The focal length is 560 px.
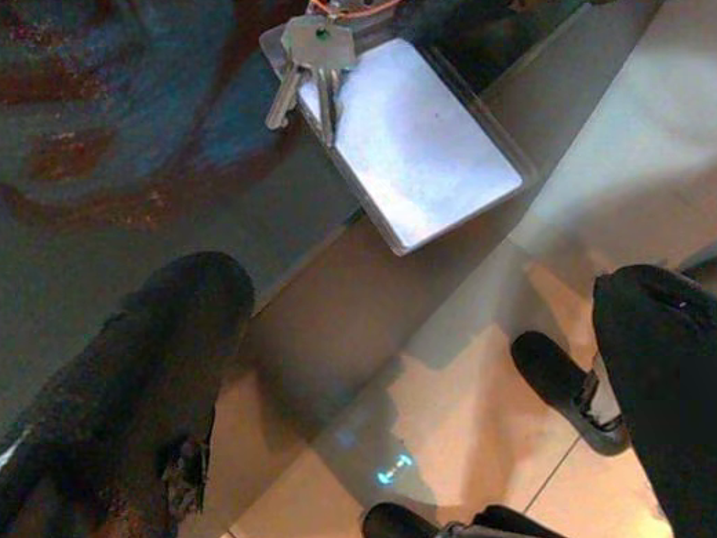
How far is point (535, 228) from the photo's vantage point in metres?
0.77

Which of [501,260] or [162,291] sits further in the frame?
[501,260]

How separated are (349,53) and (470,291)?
56.0cm

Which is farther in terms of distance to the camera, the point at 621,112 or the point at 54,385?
the point at 621,112

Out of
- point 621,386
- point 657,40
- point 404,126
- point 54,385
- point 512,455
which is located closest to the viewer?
point 54,385

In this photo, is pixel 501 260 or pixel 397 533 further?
pixel 501 260

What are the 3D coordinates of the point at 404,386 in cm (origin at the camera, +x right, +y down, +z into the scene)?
(5.9, 14.8, 71.3)

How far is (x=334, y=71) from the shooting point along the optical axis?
0.22 meters

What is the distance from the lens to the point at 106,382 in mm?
64

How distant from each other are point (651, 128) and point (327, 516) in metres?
0.56

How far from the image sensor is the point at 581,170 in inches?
26.88

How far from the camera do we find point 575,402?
60.2 cm

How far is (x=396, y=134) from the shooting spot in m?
0.22

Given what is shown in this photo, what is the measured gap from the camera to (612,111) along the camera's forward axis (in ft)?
1.94

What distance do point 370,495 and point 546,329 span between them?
1.000ft

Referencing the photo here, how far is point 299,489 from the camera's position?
679 millimetres

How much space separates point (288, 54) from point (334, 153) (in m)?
0.04

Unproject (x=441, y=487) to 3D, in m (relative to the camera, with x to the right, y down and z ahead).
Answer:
(0.101, 0.262, 0.683)

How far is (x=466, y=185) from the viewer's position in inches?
8.61

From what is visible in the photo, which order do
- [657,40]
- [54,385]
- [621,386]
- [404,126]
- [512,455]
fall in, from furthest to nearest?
[512,455] > [657,40] > [404,126] > [621,386] > [54,385]

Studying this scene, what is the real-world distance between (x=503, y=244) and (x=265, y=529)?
0.46 metres

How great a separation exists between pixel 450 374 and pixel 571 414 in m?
0.16

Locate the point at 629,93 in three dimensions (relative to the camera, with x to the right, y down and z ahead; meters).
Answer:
(0.277, -0.180, 0.559)
